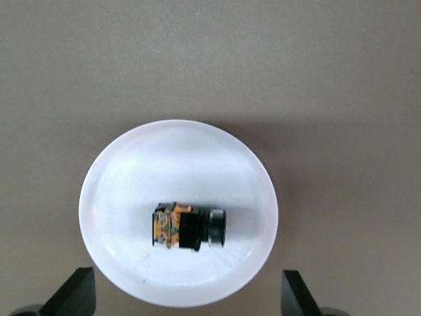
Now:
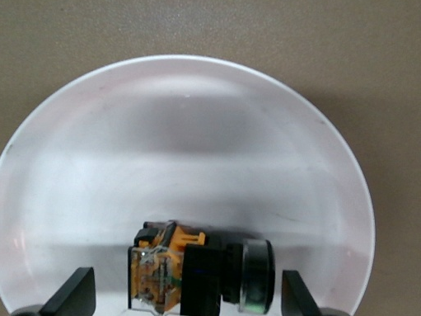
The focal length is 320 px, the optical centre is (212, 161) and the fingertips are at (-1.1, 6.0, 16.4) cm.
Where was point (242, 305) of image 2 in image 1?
[210, 242]
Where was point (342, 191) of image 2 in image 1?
[262, 185]
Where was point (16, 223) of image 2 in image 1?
[94, 202]
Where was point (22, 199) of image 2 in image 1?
[96, 190]
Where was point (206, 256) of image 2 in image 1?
[191, 217]
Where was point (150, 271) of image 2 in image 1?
[163, 225]
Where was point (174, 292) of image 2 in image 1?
[175, 236]
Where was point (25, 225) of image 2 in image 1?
[98, 203]
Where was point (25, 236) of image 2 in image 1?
[98, 209]
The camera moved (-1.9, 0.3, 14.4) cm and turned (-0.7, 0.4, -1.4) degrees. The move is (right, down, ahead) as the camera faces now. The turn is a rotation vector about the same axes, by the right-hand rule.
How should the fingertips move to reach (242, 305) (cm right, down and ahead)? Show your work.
Match in image 1: (210, 242)
Lens distortion: small
With the camera's turn undone = (210, 242) rotated by (0.7, -0.4, 1.4) degrees = (206, 238)
Parallax in y = 238 - 305 = -67 px
Pixels from centre = 238 - 161 = 77 px
Depth = (focal length * move down - pixels from centre * move ahead) / parallax = (320 * 0.3 - 77 * 14.4) / (-67) = (96 - 1108.8) / (-67) = -1012.8 / (-67) = 15.1 cm
Right of the camera = (x - centre x) * depth / focal length = (242 - 212) * 15.1 / 320 = 1.4 cm
Down from the camera = (y - centre y) * depth / focal length = (305 - 161) * 15.1 / 320 = 6.8 cm
From the fingertips = (right, down, depth) - fingertips = (1.4, 6.8, 15.1) - (-1.1, 6.0, 16.4) = (2.5, 0.8, -1.3) cm
Would closing now pinch that exact spot? maybe
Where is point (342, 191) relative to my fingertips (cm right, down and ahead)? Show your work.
Match in image 1: (262, 185)
Lens distortion: small
With the camera's turn undone = (262, 185) rotated by (0.7, -0.4, 1.4) degrees = (259, 182)
Parallax in x = 259 - 342 = -83 px
Pixels from centre = 259 - 212 = 47 px
Depth = (focal length * move right - pixels from centre * move ahead) / parallax = (320 * (-1.9) - 47 * 14.4) / (-83) = (-608 - 676.8) / (-83) = -1284.8 / (-83) = 15.5 cm
Right of the camera = (x - centre x) * depth / focal length = (342 - 212) * 15.5 / 320 = 6.3 cm
Down from the camera = (y - centre y) * depth / focal length = (191 - 161) * 15.5 / 320 = 1.5 cm
From the fingertips = (right, down, depth) - fingertips = (6.3, 1.5, 15.5) - (-1.1, 6.0, 16.4) = (7.4, -4.5, -0.9) cm
Would closing now pinch that exact spot? no
